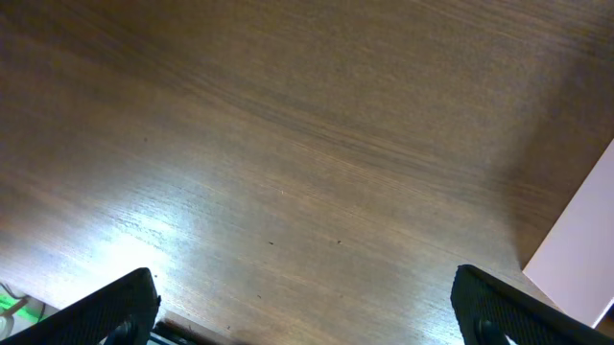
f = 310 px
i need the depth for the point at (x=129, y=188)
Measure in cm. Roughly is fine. 42
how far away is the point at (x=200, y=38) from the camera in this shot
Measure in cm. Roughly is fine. 36
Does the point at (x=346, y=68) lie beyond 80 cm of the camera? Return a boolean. false
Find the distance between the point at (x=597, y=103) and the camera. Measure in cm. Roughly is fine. 30
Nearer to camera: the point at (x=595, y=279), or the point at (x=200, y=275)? point at (x=595, y=279)
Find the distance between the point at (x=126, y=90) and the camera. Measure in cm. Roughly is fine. 39
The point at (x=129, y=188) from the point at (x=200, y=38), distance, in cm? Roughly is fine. 22
